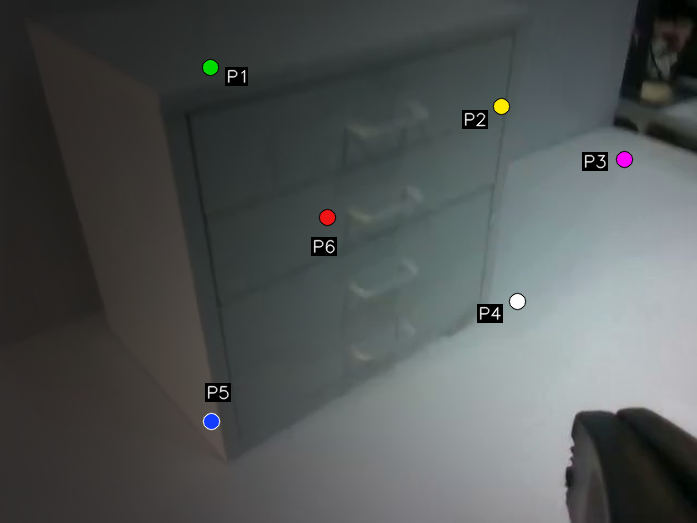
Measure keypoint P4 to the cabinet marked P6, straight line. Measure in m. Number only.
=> 0.344
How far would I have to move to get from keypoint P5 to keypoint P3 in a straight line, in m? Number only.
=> 0.863
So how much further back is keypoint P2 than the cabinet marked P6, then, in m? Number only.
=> 0.085
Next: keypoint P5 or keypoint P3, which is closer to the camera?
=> keypoint P5
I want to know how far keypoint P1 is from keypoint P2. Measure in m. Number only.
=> 0.287
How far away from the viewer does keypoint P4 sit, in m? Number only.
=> 0.790
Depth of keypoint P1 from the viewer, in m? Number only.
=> 0.451
